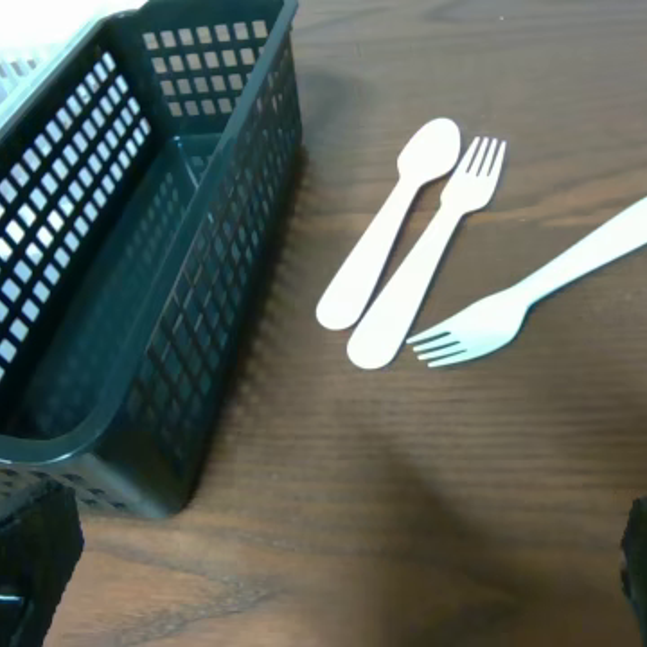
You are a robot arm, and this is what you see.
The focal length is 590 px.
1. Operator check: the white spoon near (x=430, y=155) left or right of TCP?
Right
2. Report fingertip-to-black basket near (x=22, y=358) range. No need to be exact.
25 centimeters
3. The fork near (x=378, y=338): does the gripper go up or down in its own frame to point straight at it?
Down
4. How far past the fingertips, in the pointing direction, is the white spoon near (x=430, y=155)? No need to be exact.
28 centimeters
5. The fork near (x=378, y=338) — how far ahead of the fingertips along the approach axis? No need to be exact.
17 centimeters
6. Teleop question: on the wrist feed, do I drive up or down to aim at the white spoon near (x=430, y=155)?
Up
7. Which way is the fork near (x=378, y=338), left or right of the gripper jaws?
Right
